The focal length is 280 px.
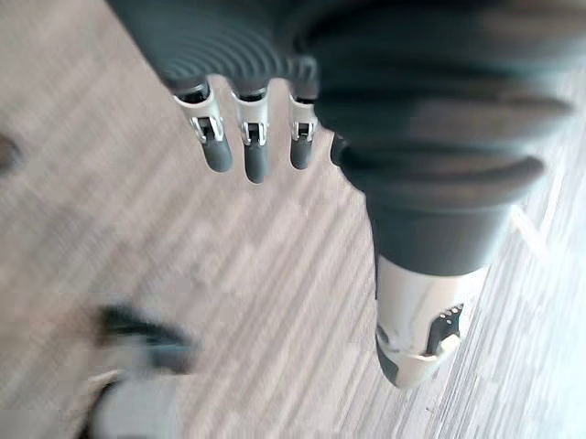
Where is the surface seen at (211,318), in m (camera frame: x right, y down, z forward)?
(-0.208, 0.213, 0.645)

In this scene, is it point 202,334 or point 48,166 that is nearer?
point 48,166

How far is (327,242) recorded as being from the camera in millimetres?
805

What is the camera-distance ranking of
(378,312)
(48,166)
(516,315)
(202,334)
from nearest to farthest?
(378,312) → (48,166) → (202,334) → (516,315)

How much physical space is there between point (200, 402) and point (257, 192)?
0.511 meters

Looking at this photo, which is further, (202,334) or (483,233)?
(202,334)

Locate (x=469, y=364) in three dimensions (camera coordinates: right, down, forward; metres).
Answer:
(0.667, 0.541, 1.093)

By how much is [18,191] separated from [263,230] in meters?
0.454

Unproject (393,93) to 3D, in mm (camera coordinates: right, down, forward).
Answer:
(18, -26, 54)

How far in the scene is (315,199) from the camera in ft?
2.555

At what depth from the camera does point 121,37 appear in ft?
1.688

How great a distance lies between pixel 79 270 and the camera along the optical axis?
50.0 cm

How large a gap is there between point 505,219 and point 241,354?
2.393ft

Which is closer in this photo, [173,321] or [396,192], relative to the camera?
[396,192]

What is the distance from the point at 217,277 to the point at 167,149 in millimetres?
299

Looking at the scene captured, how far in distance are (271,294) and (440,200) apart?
702 millimetres

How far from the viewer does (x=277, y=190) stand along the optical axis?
0.722 metres

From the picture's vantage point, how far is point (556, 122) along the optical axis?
0.057 m

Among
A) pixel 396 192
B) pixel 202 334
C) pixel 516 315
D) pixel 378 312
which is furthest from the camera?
pixel 516 315

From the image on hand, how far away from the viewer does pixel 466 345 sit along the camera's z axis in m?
1.079

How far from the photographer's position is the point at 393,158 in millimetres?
65

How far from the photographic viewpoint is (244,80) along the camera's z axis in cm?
7.2

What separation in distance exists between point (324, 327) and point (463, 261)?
785mm
